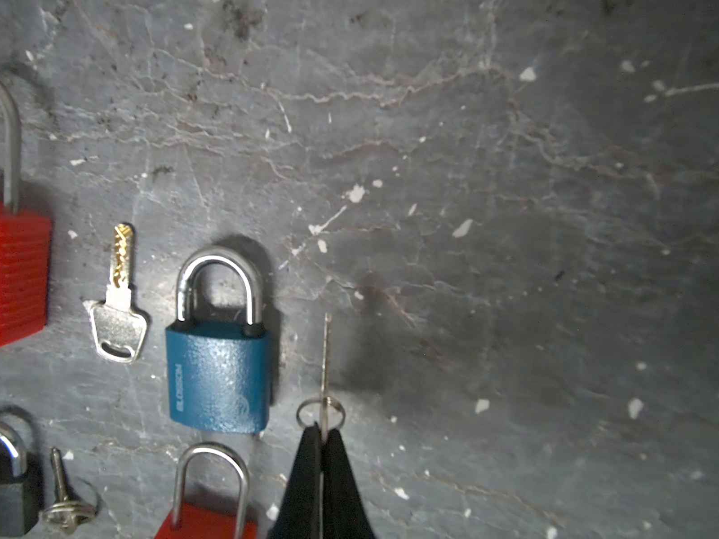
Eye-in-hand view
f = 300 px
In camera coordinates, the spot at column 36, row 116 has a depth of 9.6cm.
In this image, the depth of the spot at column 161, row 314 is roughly 11.1cm.
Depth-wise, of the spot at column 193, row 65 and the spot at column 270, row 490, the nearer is the spot at column 193, row 65.
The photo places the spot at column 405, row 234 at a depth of 10.6cm.
